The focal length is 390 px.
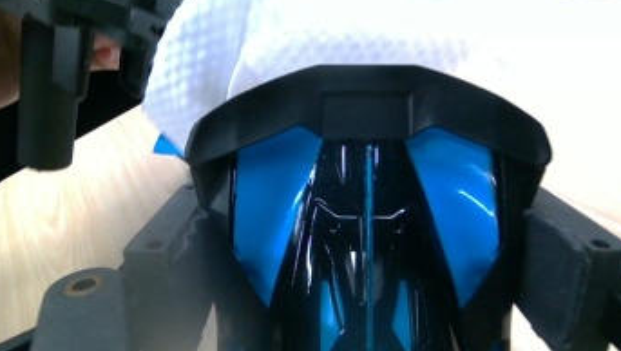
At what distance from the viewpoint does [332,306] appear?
73 millimetres

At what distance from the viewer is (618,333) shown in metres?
0.060

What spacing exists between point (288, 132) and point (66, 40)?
4.63 inches

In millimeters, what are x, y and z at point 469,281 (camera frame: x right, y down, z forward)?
(29, 19, 71)

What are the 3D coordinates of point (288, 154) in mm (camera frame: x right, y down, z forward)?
(-4, -4, 71)

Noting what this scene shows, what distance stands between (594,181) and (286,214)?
22.1cm

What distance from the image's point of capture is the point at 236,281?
0.073 m

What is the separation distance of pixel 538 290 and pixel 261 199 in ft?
0.178

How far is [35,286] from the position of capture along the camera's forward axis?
1.003ft

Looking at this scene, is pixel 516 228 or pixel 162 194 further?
pixel 162 194

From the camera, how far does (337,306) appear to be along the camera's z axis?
7.3 cm

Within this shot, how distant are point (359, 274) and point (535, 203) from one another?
0.038 metres

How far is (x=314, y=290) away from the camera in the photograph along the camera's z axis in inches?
2.89

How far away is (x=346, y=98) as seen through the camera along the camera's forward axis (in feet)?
0.220

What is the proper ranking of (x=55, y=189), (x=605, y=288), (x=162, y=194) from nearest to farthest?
(x=605, y=288)
(x=162, y=194)
(x=55, y=189)

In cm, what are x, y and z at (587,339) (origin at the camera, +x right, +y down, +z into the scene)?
(4.7, 2.8, 6.5)

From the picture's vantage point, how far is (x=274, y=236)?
7.2cm

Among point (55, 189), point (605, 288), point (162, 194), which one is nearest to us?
point (605, 288)

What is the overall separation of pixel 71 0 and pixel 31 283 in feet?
0.896

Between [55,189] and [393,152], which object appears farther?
[55,189]

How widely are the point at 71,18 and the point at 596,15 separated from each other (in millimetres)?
415

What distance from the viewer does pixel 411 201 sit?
0.238 feet

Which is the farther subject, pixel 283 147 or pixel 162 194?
pixel 162 194
